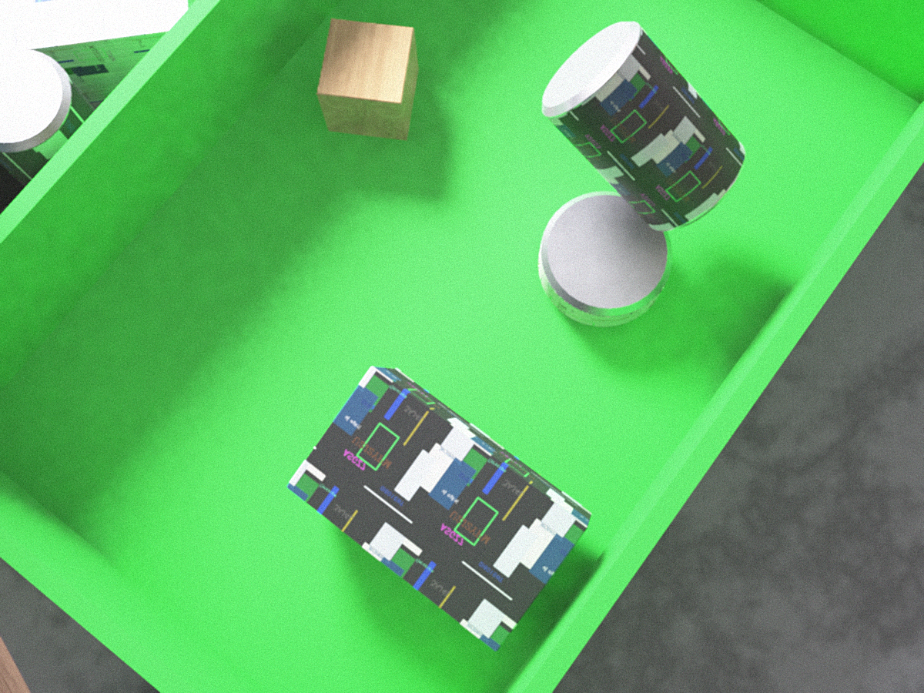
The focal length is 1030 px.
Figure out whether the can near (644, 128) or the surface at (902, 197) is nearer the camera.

the can near (644, 128)

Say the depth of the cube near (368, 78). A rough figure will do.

about 667 millimetres

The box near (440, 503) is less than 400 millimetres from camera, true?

no

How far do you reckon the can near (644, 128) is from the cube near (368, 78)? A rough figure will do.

about 192 millimetres

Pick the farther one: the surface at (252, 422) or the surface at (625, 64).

the surface at (252, 422)

